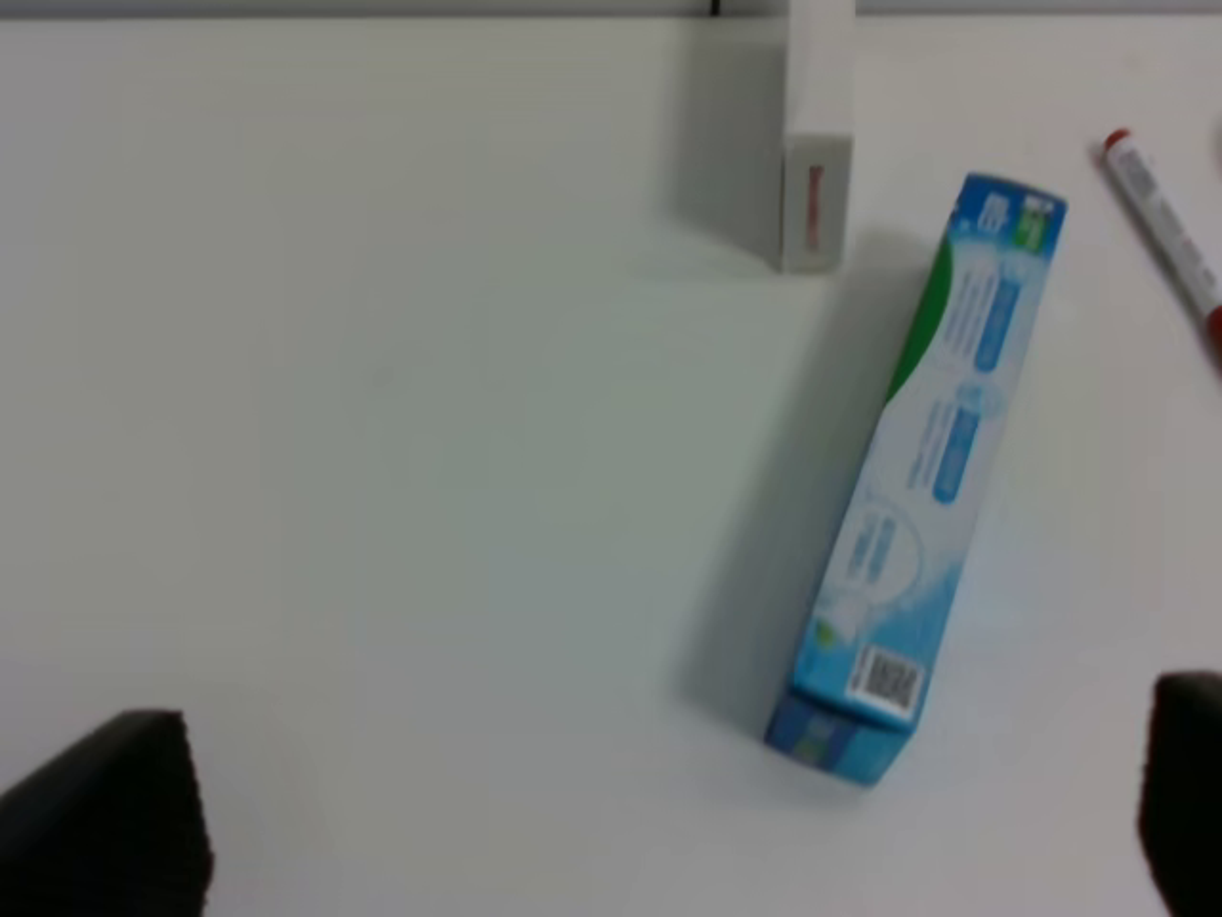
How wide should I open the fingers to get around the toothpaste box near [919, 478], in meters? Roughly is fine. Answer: 0.04
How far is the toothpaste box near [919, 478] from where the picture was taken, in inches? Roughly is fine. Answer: 15
